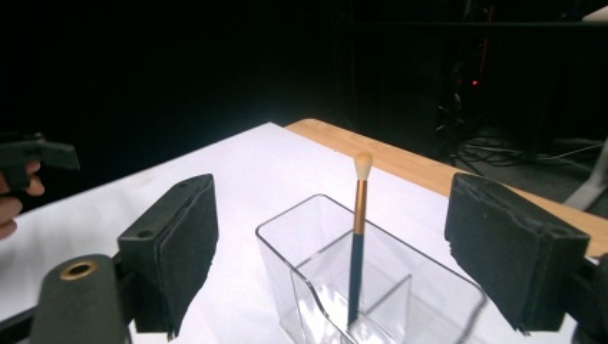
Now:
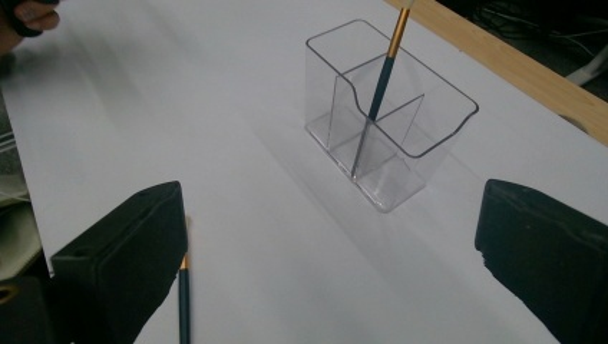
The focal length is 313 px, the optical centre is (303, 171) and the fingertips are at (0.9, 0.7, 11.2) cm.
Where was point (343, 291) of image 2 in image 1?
out of view
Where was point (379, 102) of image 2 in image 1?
[357, 294]
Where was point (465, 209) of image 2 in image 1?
out of view
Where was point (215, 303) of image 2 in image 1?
out of view
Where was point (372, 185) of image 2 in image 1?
out of view
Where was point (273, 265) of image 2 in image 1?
out of view
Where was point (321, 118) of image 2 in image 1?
[292, 312]
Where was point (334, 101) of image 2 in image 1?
[297, 297]
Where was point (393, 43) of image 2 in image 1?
[357, 218]
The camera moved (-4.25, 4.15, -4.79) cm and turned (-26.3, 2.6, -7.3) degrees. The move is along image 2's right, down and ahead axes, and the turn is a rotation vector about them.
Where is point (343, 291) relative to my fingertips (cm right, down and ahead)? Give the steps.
Same point in image 1: out of view, so can't triangulate
Estimated depth ~ 24.3 cm
Right of the camera = (x - centre x) * depth / focal length = (343 - 303) * 24.3 / 313 = 3.1 cm
Down from the camera = (y - centre y) * depth / focal length = (291 - 171) * 24.3 / 313 = 9.3 cm
Offset = (right, down, depth) - fingertips = (3.1, 9.3, 24.3) - (0.9, 0.7, 11.2) = (2.2, 8.6, 13.1) cm
Would the fingertips close on that exact spot? no
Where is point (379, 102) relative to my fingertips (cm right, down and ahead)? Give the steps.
Same point in image 1: (357, 294)
Lens distortion: small
With the camera's turn undone = (357, 294) rotated by (26.3, -2.6, 7.3) degrees = (333, 149)
Disparity in y = 149 - 102 = 47 px
Pixels from centre = 149 - 171 = -22 px
Depth = (focal length * move down - pixels from centre * move ahead) / disparity = (313 * 4.15 - (-22) * (-4.79)) / 47 = (1298.95 - 105.38) / 47 = 1193.57 / 47 = 25.4 cm
Right of the camera = (x - centre x) * depth / focal length = (379 - 303) * 25.4 / 313 = 6.2 cm
Down from the camera = (y - centre y) * depth / focal length = (102 - 171) * 25.4 / 313 = -5.6 cm
Offset = (right, down, depth) - fingertips = (6.2, -5.6, 25.4) - (0.9, 0.7, 11.2) = (5.3, -6.3, 14.2) cm
Would the fingertips close on that exact spot? no
